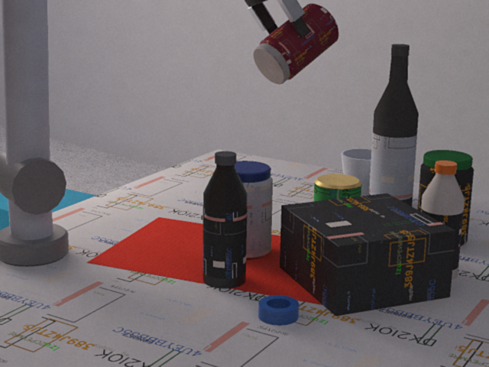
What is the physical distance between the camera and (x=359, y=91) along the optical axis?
3.945m

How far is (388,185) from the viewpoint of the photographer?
1.533 metres

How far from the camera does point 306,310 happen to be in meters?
1.197

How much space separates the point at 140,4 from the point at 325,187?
11.521 feet

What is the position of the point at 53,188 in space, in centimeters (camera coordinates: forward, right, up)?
(132.3, -28.2, -0.7)

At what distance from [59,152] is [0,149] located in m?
0.356

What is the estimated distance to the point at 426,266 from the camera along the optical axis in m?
1.213

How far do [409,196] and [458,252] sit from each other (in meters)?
0.260

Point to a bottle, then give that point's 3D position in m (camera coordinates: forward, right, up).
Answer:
(395,133), at (1.506, 0.254, 0.084)

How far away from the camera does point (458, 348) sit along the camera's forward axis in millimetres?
1099

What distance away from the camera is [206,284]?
1.274 m

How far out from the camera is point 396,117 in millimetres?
1498

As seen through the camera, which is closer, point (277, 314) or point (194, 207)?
point (277, 314)

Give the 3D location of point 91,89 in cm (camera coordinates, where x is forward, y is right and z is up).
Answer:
(508.2, -87.1, 53.2)

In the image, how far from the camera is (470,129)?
11.965 ft

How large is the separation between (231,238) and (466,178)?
0.404m

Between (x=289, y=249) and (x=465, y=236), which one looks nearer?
(x=289, y=249)

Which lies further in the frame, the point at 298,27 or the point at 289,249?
the point at 298,27
